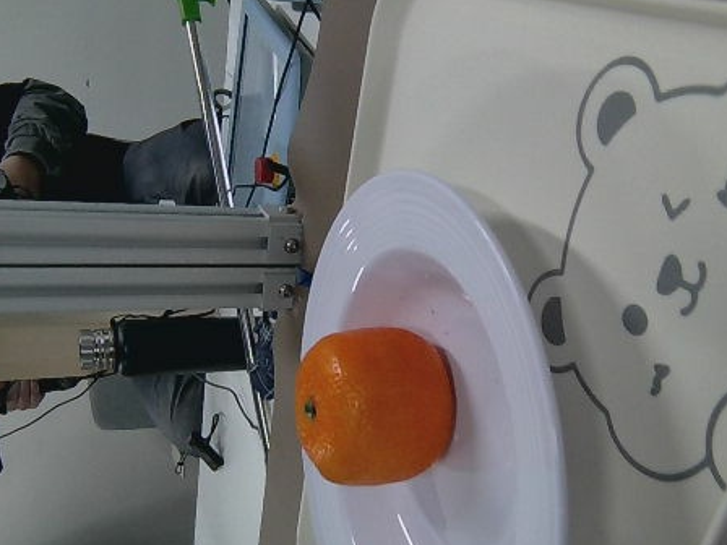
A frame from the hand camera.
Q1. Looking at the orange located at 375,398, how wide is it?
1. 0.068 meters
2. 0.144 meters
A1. 1.

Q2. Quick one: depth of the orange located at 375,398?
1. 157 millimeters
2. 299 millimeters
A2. 2.

